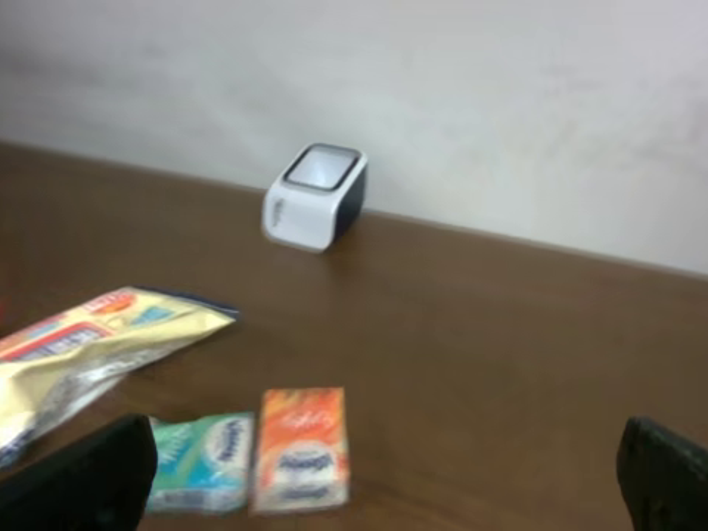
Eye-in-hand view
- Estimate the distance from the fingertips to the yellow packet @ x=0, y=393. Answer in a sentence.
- The gap between the jaw tips and the yellow packet @ x=0, y=393 is about 0.268 metres.
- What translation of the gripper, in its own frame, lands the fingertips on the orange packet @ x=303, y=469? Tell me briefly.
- Move 0.047 metres left, 0.145 metres down and 0.123 metres forward.
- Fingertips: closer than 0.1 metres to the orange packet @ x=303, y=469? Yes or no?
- No.
